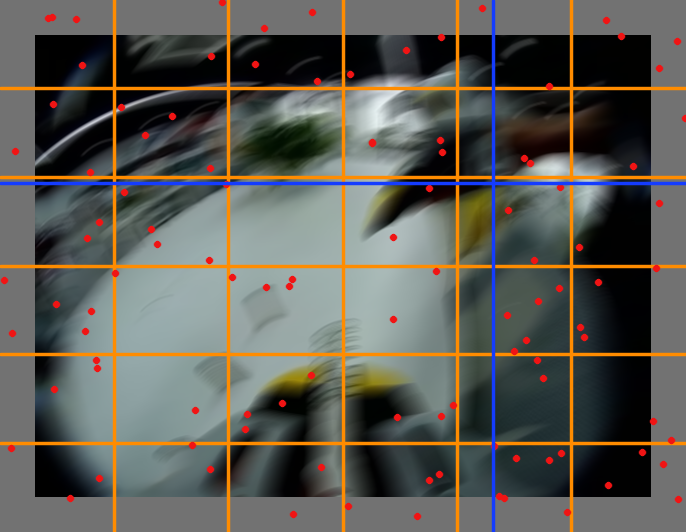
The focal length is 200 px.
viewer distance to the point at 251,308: 304 mm
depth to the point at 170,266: 427 mm
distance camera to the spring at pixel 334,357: 236 mm
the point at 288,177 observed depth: 672 mm
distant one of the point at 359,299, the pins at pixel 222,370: the point at 359,299
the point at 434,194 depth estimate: 189 mm
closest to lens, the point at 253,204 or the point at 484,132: the point at 484,132
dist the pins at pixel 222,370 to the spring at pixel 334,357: 136 mm
